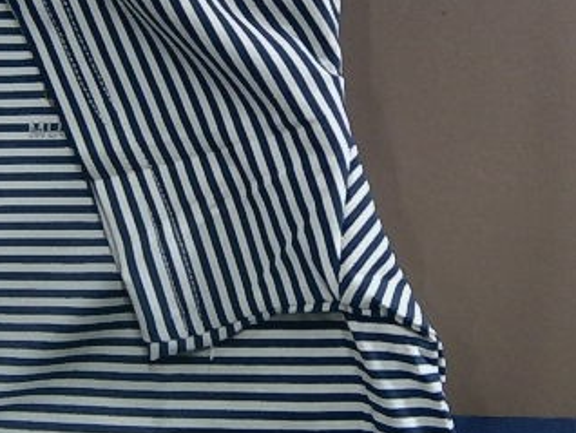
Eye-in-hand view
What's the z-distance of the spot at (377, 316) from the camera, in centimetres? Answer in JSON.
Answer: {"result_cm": 29.6}
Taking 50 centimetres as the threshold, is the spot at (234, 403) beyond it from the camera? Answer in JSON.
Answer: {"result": false}
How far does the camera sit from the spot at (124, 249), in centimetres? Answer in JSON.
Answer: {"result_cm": 30.3}
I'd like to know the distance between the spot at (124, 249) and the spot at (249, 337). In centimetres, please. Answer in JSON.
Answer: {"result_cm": 5.5}
